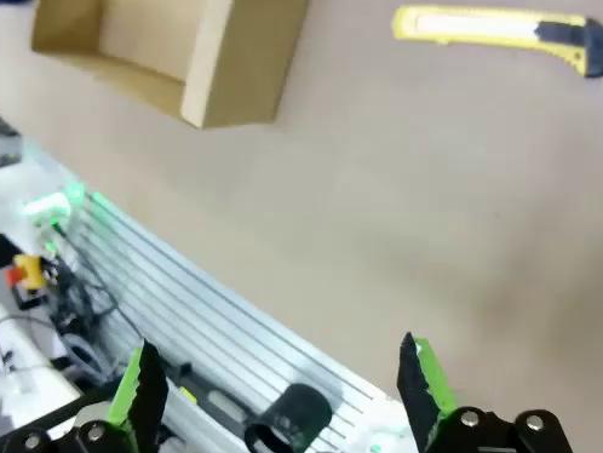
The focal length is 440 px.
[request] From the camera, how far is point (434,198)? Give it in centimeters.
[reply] 29.5 centimeters
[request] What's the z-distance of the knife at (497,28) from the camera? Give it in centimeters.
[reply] 24.1 centimeters
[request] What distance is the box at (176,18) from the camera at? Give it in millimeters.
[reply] 355 millimeters
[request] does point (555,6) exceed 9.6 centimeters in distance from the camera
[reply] yes
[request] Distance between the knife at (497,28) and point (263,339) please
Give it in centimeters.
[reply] 49.7 centimeters
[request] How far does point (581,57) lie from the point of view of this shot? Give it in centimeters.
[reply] 21.4 centimeters
